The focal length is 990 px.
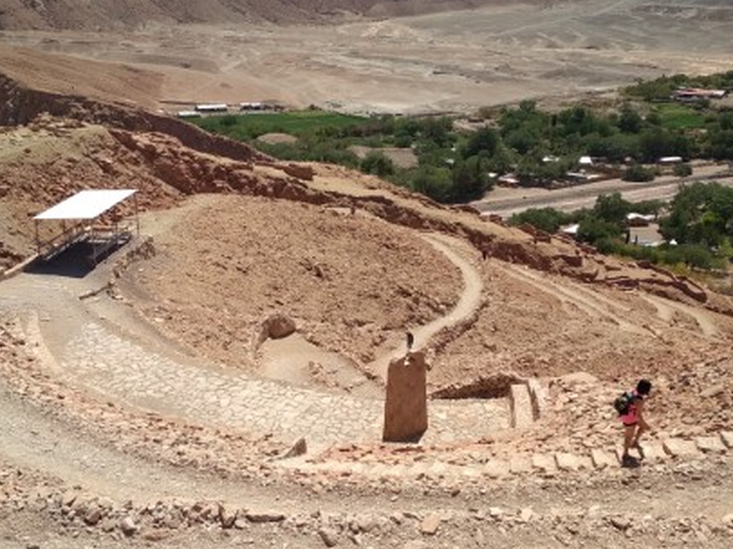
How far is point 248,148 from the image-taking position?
31351 mm

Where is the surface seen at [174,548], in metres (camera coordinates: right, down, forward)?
(-1.59, 2.25, 8.13)

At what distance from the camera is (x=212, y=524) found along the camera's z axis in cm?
837

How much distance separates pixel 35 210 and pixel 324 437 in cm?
1215

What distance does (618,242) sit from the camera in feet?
115

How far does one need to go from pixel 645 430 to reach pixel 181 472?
15.6 feet

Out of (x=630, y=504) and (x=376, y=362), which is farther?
(x=376, y=362)

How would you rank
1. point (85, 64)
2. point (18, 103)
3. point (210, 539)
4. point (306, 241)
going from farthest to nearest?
point (85, 64) → point (18, 103) → point (306, 241) → point (210, 539)

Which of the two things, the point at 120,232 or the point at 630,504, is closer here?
the point at 630,504

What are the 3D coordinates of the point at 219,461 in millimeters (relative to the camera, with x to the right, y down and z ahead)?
(-1504, 1908, 10069)

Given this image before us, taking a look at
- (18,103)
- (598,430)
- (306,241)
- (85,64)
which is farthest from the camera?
(85,64)

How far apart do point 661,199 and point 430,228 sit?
25.5m

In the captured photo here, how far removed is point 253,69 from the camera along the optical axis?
78.6 metres

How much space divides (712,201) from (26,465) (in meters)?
37.7

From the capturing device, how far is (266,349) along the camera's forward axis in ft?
58.1

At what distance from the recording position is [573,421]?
11568 mm

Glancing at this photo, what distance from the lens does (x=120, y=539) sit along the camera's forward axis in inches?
323

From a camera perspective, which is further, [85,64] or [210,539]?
[85,64]

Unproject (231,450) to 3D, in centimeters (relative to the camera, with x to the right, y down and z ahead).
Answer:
(-146, 190, 1067)

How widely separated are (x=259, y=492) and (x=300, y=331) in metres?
9.26

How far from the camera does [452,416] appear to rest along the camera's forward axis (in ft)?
45.5

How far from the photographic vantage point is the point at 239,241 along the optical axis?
21780 millimetres

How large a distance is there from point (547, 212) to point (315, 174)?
44.7 feet
